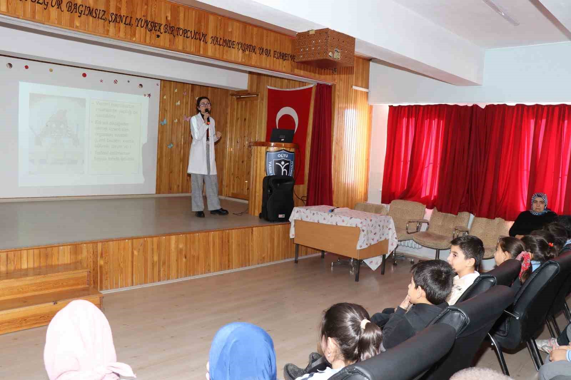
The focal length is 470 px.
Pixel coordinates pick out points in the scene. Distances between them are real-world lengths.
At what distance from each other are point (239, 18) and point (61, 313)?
4697 mm

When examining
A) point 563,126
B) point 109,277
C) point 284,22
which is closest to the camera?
point 284,22

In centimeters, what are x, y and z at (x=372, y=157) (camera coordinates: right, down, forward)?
(145, -55, 776)

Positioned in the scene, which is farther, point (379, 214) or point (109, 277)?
point (379, 214)

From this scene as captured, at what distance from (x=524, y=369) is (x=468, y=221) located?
332 centimetres

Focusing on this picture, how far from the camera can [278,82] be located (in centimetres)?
825

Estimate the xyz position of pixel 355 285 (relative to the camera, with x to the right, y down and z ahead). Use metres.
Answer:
(0.82, 1.11, 5.45)

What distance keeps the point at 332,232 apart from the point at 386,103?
109 inches

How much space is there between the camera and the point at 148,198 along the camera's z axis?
8430mm

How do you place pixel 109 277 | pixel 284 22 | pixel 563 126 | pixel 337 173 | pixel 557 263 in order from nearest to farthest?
1. pixel 557 263
2. pixel 284 22
3. pixel 109 277
4. pixel 563 126
5. pixel 337 173

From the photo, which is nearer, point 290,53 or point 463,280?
point 463,280

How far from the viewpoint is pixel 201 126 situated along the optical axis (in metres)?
6.38

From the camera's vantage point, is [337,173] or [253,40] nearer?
[253,40]

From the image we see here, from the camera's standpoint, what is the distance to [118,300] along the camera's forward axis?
452cm

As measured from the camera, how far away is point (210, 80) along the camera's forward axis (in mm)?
8266

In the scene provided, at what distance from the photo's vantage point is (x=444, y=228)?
6.61m

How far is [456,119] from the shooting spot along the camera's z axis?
665 cm

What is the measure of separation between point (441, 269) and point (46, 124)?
6911 mm

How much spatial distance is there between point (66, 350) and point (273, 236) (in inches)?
173

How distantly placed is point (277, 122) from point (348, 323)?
22.2 feet

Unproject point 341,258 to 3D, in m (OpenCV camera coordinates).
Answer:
(0.79, 0.97, 6.61)

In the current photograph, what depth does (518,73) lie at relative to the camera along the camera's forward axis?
238 inches

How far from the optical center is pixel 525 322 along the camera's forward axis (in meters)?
2.89
